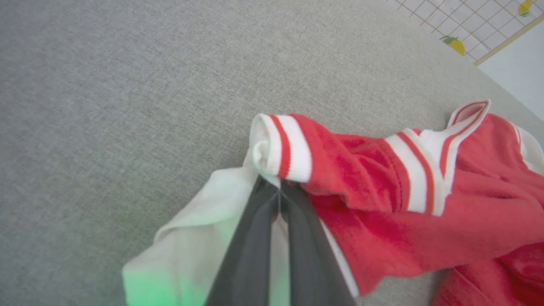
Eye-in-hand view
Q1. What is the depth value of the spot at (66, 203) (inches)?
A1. About 3.6 in.

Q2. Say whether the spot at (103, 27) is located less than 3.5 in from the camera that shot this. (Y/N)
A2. N.

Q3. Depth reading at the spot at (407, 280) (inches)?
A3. About 4.6 in.

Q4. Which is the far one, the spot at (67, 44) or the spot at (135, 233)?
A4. The spot at (67, 44).

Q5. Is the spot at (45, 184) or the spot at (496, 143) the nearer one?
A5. The spot at (45, 184).

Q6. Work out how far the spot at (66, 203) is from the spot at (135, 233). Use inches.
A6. About 1.4 in.

